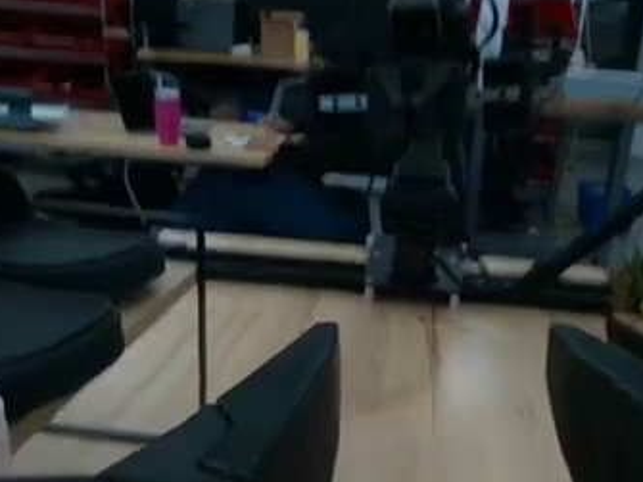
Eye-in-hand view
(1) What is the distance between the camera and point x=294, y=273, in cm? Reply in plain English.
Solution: Point x=294, y=273 appears at a camera distance of 84.7 cm.
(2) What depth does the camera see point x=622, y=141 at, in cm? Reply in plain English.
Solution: Point x=622, y=141 lies at roughly 253.9 cm from the camera.
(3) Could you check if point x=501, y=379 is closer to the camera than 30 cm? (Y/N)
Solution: N
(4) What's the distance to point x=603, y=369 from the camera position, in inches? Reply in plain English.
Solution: Point x=603, y=369 is at a depth of 3.2 in.
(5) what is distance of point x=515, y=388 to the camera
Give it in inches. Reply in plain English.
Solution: The camera sees point x=515, y=388 at a depth of 22.9 in.
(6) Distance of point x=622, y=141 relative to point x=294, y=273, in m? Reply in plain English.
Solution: Point x=294, y=273 and point x=622, y=141 sit about 2.201 m from each other.
